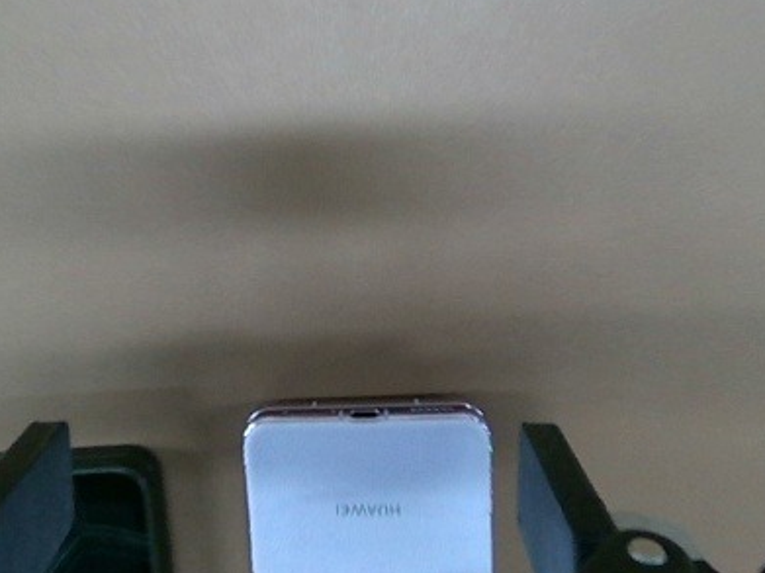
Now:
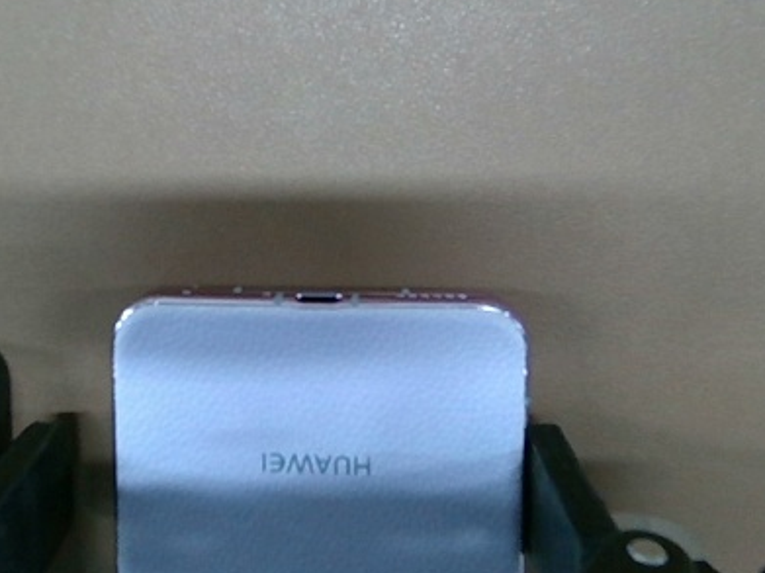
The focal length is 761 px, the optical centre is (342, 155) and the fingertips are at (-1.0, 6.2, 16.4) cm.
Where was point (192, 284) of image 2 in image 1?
[285, 398]
